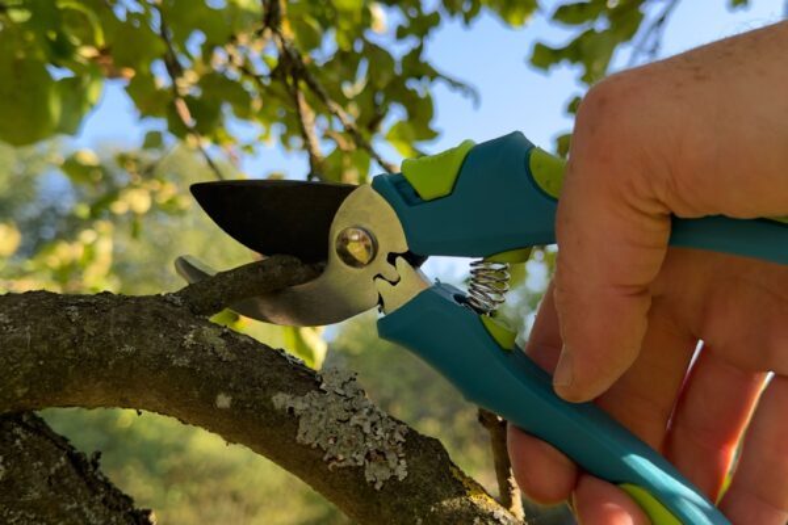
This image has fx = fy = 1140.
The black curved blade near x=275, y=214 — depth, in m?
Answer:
0.37 meters
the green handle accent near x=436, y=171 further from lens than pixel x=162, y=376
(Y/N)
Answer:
Y
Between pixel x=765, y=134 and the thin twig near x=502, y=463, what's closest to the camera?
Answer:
pixel x=765, y=134
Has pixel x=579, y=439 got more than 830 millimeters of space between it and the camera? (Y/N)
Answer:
N
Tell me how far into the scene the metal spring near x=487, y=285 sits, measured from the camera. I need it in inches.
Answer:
15 inches
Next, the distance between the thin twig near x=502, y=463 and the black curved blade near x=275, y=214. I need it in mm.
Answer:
115 millimeters
